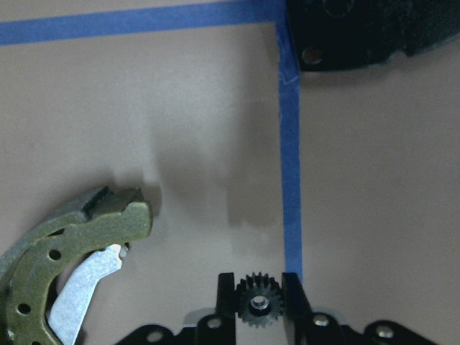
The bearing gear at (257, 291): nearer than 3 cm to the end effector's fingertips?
Yes
